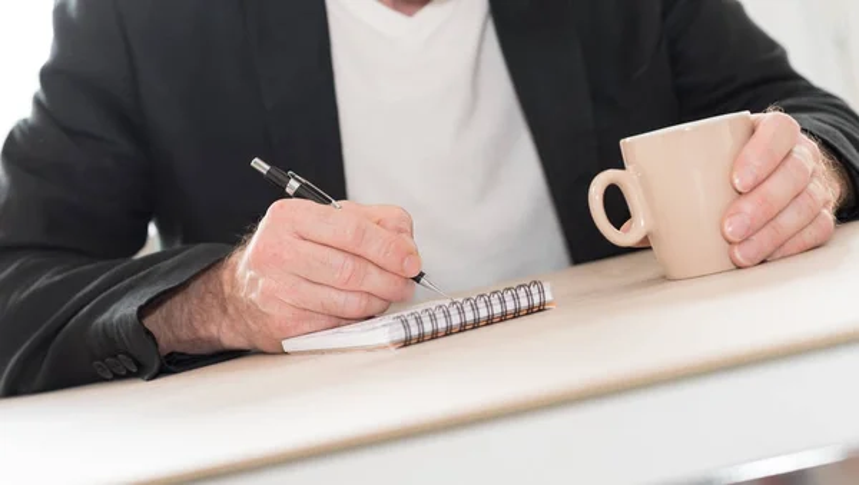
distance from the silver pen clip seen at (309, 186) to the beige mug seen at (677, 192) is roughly 23 cm
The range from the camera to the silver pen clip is 103 cm.
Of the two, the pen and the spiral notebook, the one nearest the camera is the spiral notebook.
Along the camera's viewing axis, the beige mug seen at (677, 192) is 93 cm out.
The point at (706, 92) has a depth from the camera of 135 cm.
